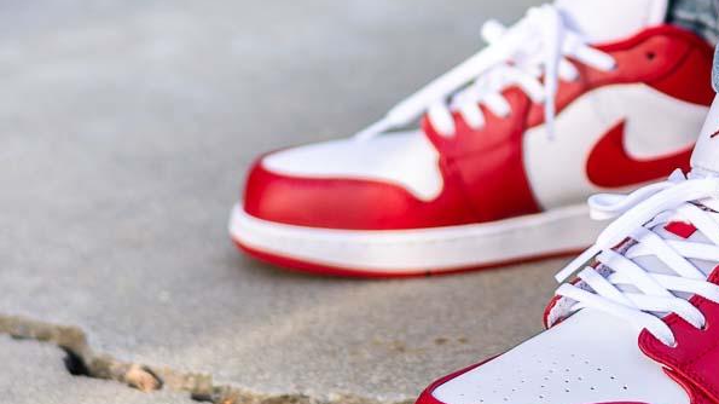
<question>Now find how far the red outsole at (381, 275) is from the red and white sneaker at (497, 140). Report lengths in cm. Use a full sentence.</question>
<answer>The 3D distance between the red and white sneaker at (497, 140) and the red outsole at (381, 275) comes to 8.9 centimeters.</answer>
<question>Now find how far pixel (80, 246) is from the white shoelace at (679, 255). Report lengths in cm. Use a full sentence.</question>
<answer>The 3D distance between the white shoelace at (679, 255) and pixel (80, 246) comes to 39.8 centimeters.</answer>
<question>Now find how far pixel (48, 298) is from pixel (245, 117). Report lengths in cm. Tell me briefly.</question>
<answer>The 3D distance between pixel (245, 117) and pixel (48, 298) comes to 25.3 centimeters.</answer>
<question>Is the red and white sneaker at (497, 140) nearer the camera than the white shoelace at (679, 255), or is it the reverse? Use a full sentence.</question>
<answer>For the red and white sneaker at (497, 140) versus the white shoelace at (679, 255), closer to the camera is the white shoelace.</answer>
<question>Need depth of the red outsole at (381, 275) from the camera. Report lengths in cm. Use a full sentence.</question>
<answer>From the lens, the red outsole at (381, 275) is about 112.1 centimeters away.</answer>
<question>I want to know how far pixel (80, 246) is from the camera. Report lengths in cm. Tell me briefly.</question>
<answer>From the lens, pixel (80, 246) is about 116.6 centimeters away.</answer>
<question>Which one is closer up, pixel (458, 338) or pixel (245, 117)? Use a full sentence.</question>
<answer>Between pixel (458, 338) and pixel (245, 117), the one closer to the camera is pixel (458, 338).</answer>
